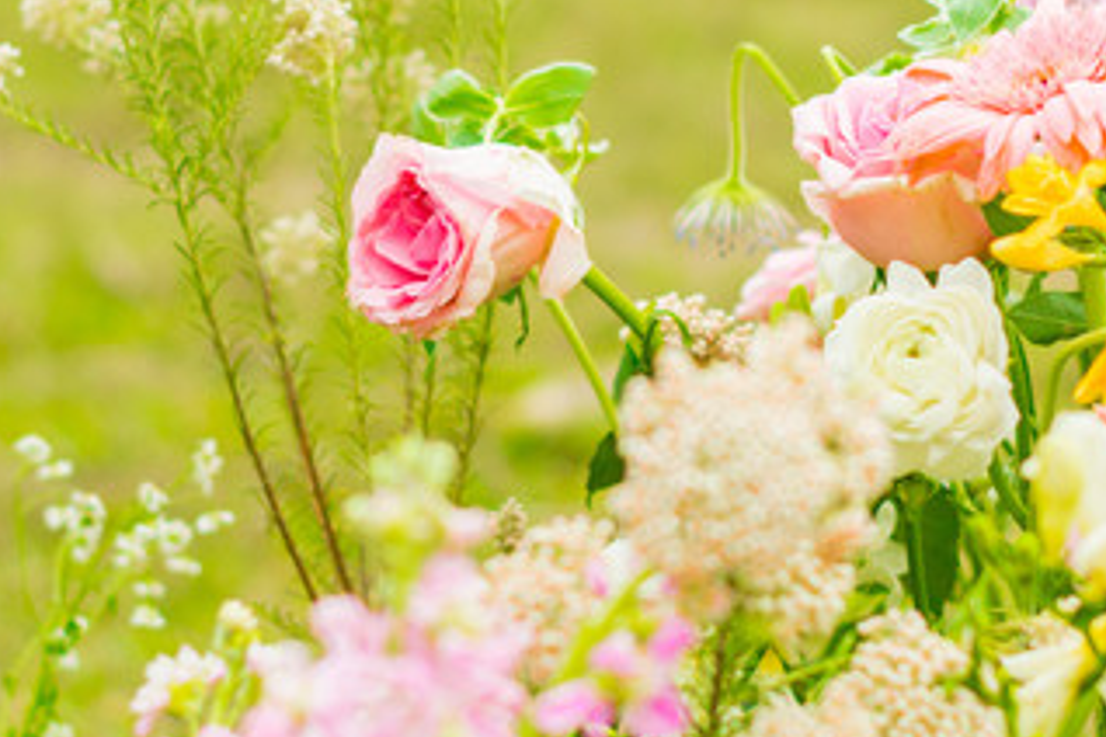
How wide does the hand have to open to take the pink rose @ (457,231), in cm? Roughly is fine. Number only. 5
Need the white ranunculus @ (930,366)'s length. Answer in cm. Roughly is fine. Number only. 6
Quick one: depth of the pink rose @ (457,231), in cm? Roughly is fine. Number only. 97
